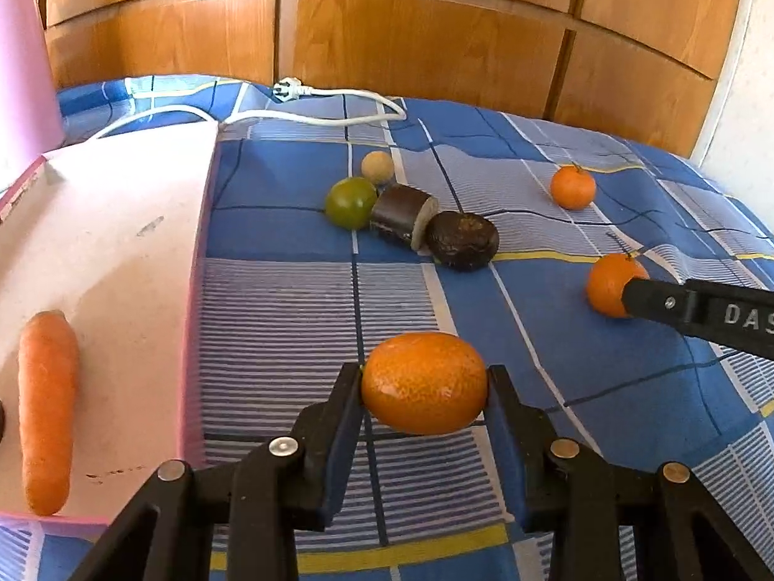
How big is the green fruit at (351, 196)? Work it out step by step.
Real size ≈ 3.2 cm
Edge pixels: (341, 226), (359, 176)
Size in pixels = √((359 - 341)² + (226 - 176)²) = 53 px
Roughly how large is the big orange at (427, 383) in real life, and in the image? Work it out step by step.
Real size ≈ 3.7 cm
Edge pixels: (362, 383), (486, 383)
Size in pixels = 486 - 362 = 124 px
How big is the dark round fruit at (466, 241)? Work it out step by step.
Real size ≈ 4.3 cm
Edge pixels: (425, 238), (499, 244)
Size in pixels = √((499 - 425)² + (244 - 238)²) = 74 px
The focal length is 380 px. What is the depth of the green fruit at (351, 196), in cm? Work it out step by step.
Distance from the camera = focal length × real size / size in pixels = 380 × 3.2 / 53 = 22.9 cm
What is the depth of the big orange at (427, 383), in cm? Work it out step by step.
Distance from the camera = focal length × real size / size in pixels = 380 × 3.7 / 124 = 11.3 cm
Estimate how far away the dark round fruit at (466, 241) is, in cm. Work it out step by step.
Distance from the camera = focal length × real size / size in pixels = 380 × 4.3 / 74 = 22.1 cm
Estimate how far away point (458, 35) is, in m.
0.429
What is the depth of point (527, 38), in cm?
44.3
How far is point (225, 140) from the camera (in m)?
0.295
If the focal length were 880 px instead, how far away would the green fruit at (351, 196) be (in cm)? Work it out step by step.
Distance from the camera = focal length × real size / size in pixels = 880 × 3.2 / 53 = 53.1 cm
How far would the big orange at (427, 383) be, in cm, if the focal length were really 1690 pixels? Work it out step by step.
Distance from the camera = focal length × real size / size in pixels = 1690 × 3.7 / 124 = 50.4 cm
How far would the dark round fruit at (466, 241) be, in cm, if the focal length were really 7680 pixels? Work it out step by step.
Distance from the camera = focal length × real size / size in pixels = 7680 × 4.3 / 74 = 446.3 cm
